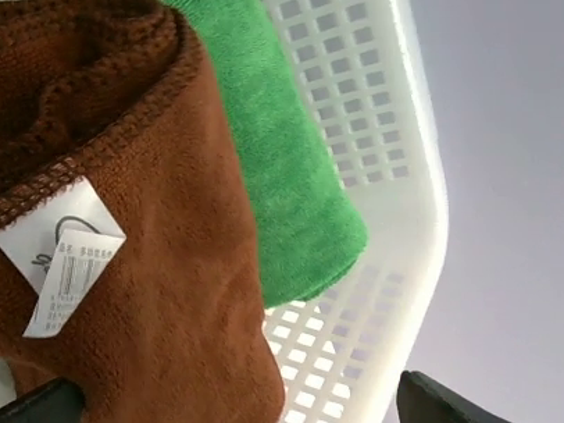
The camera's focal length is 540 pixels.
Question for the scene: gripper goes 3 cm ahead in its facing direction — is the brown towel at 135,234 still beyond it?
no
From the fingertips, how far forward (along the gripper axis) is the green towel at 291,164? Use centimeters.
10.8
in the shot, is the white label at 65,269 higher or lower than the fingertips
higher
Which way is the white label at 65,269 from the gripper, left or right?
left
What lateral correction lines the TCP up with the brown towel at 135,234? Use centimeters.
2.5 to the left
